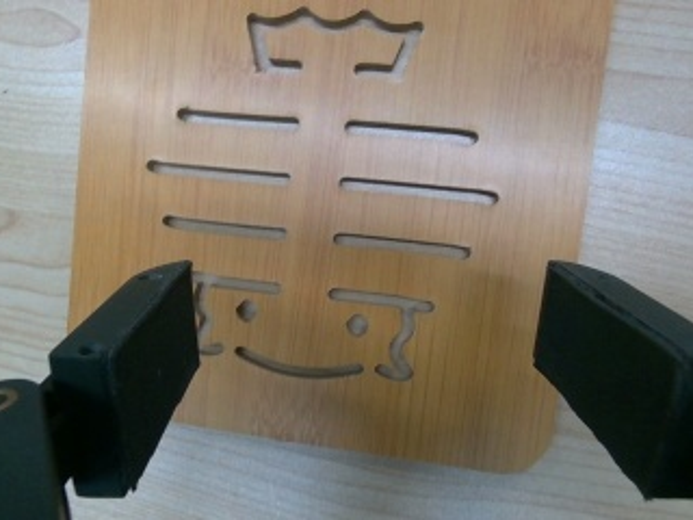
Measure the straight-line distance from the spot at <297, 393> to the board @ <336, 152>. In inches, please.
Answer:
It's about 2.7 in.
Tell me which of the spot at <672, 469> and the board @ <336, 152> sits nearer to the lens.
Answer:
The spot at <672, 469> is in front.
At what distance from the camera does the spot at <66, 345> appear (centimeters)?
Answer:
Close to 6.3 cm.
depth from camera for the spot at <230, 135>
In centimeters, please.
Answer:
13.2 cm or so.
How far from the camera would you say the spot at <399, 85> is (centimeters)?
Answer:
The spot at <399, 85> sits about 12.7 cm away.
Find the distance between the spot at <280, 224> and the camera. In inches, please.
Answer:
The camera is 5.2 in from the spot at <280, 224>.
